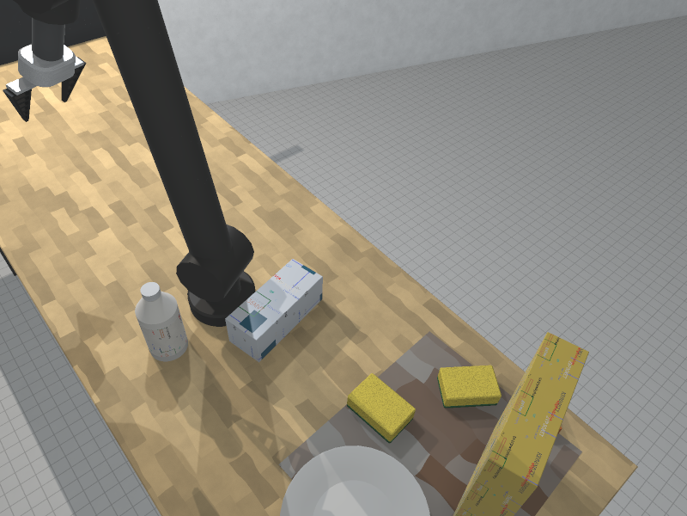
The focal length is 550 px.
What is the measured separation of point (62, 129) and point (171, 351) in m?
0.819

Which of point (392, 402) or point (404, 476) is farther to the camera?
point (392, 402)

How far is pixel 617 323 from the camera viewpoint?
2079 millimetres

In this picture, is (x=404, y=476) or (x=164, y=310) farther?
(x=164, y=310)

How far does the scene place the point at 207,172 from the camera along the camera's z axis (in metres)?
0.855

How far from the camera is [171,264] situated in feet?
3.748

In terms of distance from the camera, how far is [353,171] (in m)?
2.629

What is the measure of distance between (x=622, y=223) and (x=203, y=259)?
7.029 feet

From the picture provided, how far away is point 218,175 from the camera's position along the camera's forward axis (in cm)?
134.4

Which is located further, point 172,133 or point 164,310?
point 164,310

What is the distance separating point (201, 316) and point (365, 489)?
0.429m

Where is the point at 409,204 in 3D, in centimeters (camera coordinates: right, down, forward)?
(29.9, -24.4, 248.7)

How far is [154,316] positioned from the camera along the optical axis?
2.951 ft

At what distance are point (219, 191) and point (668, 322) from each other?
177.6 cm

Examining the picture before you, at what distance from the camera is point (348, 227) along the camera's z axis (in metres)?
1.241

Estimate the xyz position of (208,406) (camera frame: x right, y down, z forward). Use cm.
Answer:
(-23.0, 25.2, 93.1)

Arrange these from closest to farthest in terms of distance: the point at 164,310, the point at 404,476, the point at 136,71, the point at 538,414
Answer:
1. the point at 538,414
2. the point at 136,71
3. the point at 404,476
4. the point at 164,310

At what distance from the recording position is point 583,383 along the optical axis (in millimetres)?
1894

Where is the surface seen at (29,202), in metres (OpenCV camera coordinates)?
(-0.717, -0.126, 1.250)

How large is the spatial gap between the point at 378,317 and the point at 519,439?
0.480m

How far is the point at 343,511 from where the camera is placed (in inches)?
32.33

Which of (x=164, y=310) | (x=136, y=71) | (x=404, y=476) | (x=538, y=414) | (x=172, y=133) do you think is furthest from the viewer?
(x=164, y=310)

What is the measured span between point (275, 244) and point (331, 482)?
0.528 metres
